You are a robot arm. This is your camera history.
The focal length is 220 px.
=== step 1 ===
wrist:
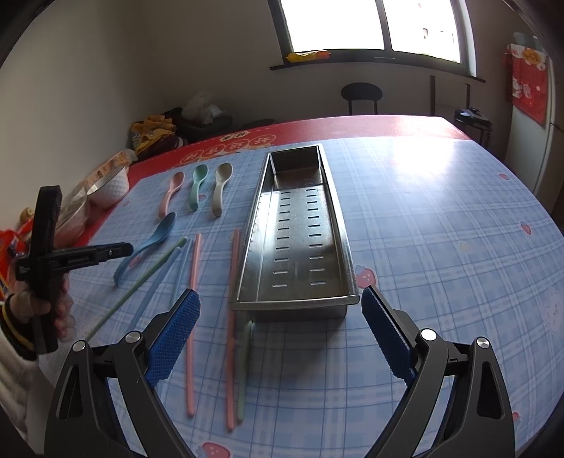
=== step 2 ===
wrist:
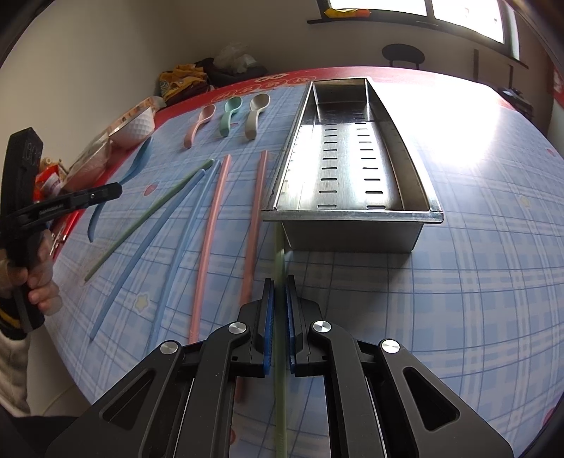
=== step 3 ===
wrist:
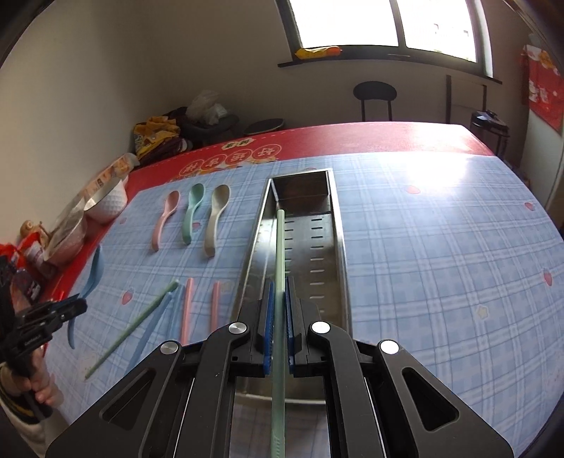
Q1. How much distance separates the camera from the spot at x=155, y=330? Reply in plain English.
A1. The spot at x=155, y=330 lies at roughly 21.5 centimetres from the camera.

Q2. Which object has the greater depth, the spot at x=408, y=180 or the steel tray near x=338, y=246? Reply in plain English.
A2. Of the spot at x=408, y=180 and the steel tray near x=338, y=246, the more distant from the viewpoint is the spot at x=408, y=180.

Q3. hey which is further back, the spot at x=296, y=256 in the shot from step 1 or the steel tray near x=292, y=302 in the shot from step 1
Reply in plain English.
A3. Of the spot at x=296, y=256 in the shot from step 1 and the steel tray near x=292, y=302 in the shot from step 1, the camera is farther from the spot at x=296, y=256 in the shot from step 1.

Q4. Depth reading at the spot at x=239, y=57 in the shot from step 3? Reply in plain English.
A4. The spot at x=239, y=57 in the shot from step 3 is at a depth of 93.6 centimetres.

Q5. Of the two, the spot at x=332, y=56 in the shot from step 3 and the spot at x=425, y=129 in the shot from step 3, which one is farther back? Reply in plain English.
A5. From the camera's viewpoint, the farther of the spot at x=332, y=56 in the shot from step 3 and the spot at x=425, y=129 in the shot from step 3 is the spot at x=332, y=56 in the shot from step 3.

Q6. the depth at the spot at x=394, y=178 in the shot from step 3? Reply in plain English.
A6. The distance between the lens and the spot at x=394, y=178 in the shot from step 3 is 31.3 centimetres.

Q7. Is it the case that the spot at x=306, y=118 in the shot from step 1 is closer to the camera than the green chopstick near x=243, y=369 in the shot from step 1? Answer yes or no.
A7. no

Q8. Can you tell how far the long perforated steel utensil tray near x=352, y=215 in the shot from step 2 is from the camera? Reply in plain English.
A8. The depth of the long perforated steel utensil tray near x=352, y=215 in the shot from step 2 is 10.2 centimetres.

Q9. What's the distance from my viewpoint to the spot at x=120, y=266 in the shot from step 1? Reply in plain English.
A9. The spot at x=120, y=266 in the shot from step 1 sits 25.7 centimetres from the camera.

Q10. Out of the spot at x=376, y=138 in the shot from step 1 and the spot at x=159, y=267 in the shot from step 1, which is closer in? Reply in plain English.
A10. The nearer to the camera, of the spot at x=376, y=138 in the shot from step 1 and the spot at x=159, y=267 in the shot from step 1, is the spot at x=159, y=267 in the shot from step 1.

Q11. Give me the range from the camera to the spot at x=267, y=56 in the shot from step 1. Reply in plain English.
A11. From the lens, the spot at x=267, y=56 in the shot from step 1 is about 97.0 centimetres away.

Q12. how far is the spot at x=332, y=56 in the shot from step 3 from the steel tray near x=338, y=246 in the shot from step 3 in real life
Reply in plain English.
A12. Measured in 3D, the distance from the steel tray near x=338, y=246 in the shot from step 3 to the spot at x=332, y=56 in the shot from step 3 is 120.0 centimetres.

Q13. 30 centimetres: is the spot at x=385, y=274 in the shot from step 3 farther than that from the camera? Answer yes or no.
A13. no

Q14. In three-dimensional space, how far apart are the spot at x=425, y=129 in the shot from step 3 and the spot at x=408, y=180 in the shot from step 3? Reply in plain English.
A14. The distance of the spot at x=425, y=129 in the shot from step 3 from the spot at x=408, y=180 in the shot from step 3 is about 28.8 centimetres.

